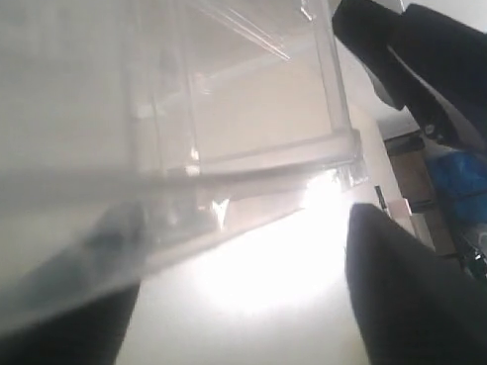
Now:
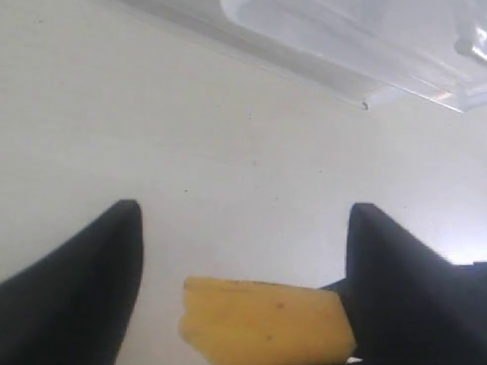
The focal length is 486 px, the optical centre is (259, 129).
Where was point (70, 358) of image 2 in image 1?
on the gripper
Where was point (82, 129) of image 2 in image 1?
out of view
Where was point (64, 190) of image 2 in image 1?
out of view
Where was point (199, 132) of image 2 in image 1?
out of view
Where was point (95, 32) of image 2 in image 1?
out of view
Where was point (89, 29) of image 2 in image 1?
out of view
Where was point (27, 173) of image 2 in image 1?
out of view
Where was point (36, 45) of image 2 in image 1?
out of view
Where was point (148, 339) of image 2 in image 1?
out of view
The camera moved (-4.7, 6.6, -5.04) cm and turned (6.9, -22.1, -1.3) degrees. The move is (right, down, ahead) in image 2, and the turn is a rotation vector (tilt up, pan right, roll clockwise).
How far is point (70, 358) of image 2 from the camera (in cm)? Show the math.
In image 1: it moves with the camera, so can't triangulate
Depth ~ 7.3 cm
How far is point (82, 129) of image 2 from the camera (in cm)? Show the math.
In image 1: out of view, so can't triangulate
Depth ~ 25.7 cm
